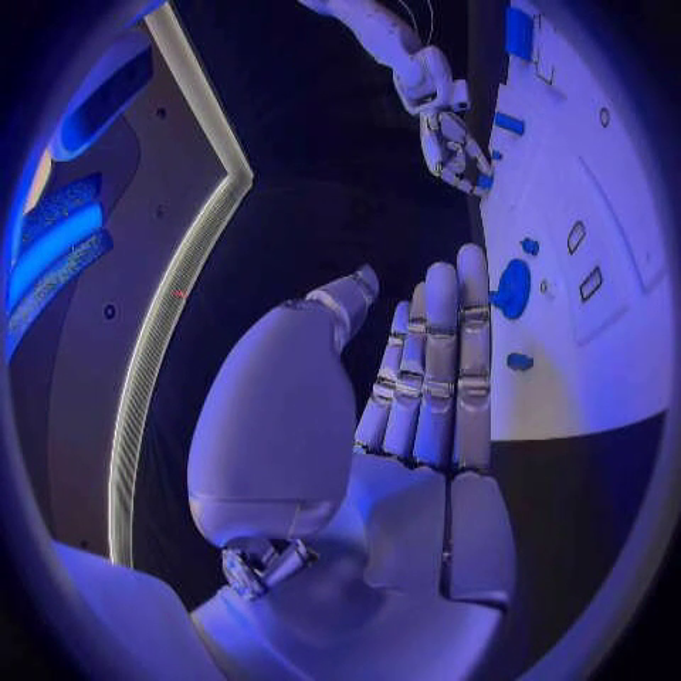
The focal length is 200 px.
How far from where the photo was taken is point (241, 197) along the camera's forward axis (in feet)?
4.857

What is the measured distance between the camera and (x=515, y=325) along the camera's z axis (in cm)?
18.2

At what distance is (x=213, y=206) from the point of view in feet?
4.163

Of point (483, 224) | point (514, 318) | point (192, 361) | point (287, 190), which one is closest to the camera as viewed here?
point (514, 318)

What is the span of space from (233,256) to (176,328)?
1.846ft

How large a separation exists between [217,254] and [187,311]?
1.341ft

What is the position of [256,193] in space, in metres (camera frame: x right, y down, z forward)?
(-0.772, -1.033, 1.394)

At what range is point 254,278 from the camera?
1.010m

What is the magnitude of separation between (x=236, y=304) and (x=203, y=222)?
81.5 cm

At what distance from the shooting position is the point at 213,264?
116.3 centimetres

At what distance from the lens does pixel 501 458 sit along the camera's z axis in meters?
0.165

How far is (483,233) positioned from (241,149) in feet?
7.024

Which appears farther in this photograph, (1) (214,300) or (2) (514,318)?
(1) (214,300)

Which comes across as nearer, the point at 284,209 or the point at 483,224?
the point at 483,224

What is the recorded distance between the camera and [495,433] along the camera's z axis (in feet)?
0.628

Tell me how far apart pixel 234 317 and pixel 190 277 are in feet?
1.823

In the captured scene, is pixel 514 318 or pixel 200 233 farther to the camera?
pixel 200 233

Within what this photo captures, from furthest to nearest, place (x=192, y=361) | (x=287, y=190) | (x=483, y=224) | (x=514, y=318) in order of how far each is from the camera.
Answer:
(x=287, y=190) → (x=192, y=361) → (x=483, y=224) → (x=514, y=318)

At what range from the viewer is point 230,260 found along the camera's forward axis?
3.709ft

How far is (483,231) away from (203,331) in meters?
1.299

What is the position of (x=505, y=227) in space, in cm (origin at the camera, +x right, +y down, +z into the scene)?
(24.7, -13.7, 21.0)

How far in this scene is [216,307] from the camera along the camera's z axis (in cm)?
100.1

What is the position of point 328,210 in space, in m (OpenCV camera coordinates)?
(-0.092, -0.616, 1.037)
